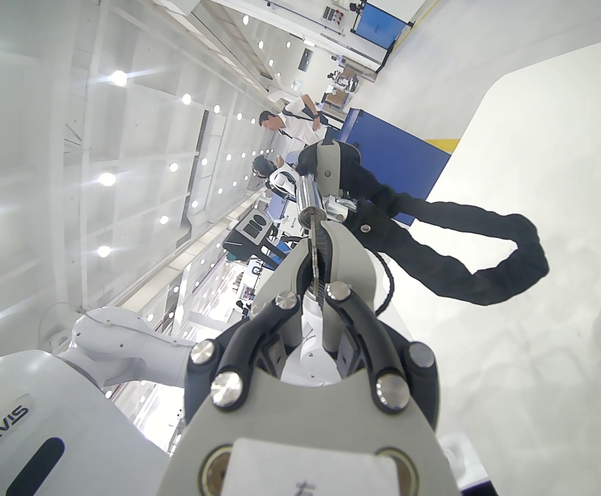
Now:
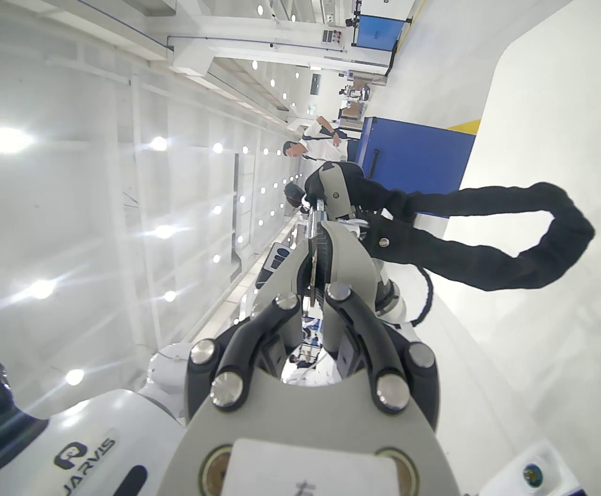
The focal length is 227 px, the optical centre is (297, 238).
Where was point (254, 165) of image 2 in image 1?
[224, 127]
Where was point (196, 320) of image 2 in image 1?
[131, 281]
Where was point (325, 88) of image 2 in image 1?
[314, 67]
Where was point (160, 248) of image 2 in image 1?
[100, 197]
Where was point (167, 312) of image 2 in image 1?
[98, 268]
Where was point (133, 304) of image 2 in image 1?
[60, 254]
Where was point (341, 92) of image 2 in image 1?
[329, 76]
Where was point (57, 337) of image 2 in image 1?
out of view
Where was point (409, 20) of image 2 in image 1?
[411, 24]
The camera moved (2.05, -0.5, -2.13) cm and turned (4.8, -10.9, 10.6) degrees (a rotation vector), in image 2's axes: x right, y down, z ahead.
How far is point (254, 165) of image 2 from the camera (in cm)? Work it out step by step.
Same point in image 1: (224, 127)
Lens distortion: small
Corrected for the turn = (224, 127) rotated by (-4.8, 10.9, -10.6) degrees = (255, 164)
Parallax in x = 255 - 254 = 1 px, too small to triangulate
Depth by eye ~ 574.6 cm
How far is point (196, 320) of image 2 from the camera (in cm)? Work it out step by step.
Same point in image 1: (131, 281)
Lens distortion: small
Corrected for the turn = (131, 281) rotated by (-4.8, 10.9, -10.6) degrees = (198, 319)
Parallax in x = 198 - 196 = 2 px, too small to triangulate
Depth by eye ~ 480.8 cm
